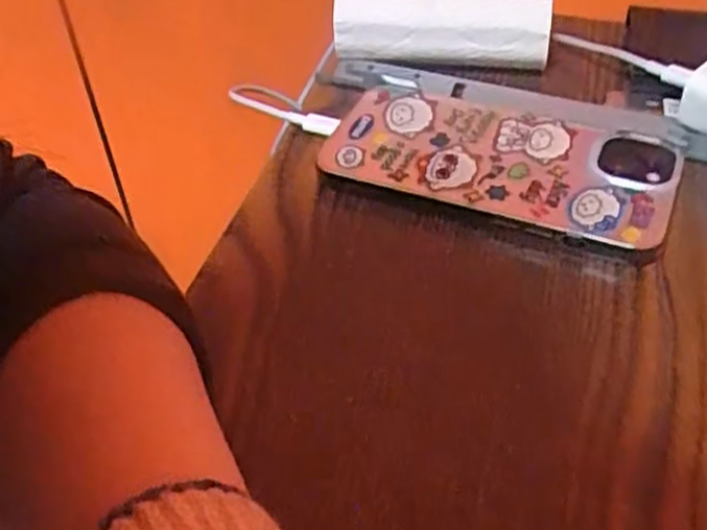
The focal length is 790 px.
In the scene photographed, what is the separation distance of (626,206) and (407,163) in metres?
0.088

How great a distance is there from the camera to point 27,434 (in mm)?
205

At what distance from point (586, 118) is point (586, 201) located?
0.193ft

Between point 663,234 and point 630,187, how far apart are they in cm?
2.4

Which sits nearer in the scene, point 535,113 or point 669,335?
point 669,335

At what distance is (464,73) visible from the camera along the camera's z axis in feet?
1.212

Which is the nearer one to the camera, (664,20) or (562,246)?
(562,246)

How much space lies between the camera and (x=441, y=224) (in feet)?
1.027

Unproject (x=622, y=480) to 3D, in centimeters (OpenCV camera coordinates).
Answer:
(8.3, 6.6, 23.9)

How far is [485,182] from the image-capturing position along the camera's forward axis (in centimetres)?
31.2

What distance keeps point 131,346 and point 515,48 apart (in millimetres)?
230

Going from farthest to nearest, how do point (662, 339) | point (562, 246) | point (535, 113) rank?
1. point (535, 113)
2. point (562, 246)
3. point (662, 339)

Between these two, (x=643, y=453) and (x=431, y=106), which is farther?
(x=431, y=106)

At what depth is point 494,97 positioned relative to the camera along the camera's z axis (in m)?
0.355

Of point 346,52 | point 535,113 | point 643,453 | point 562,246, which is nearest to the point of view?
point 643,453

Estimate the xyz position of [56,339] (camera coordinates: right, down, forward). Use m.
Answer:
(-0.074, 0.019, 0.200)

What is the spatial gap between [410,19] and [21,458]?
0.246m

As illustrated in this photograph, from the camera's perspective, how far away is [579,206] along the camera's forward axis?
297mm

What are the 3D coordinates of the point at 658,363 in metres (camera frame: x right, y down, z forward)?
(0.102, 0.033, 0.260)

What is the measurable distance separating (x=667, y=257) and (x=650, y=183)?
0.111ft

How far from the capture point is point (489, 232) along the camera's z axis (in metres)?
0.306

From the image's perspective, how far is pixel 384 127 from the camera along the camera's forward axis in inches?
13.51

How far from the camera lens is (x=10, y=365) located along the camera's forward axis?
7.92 inches
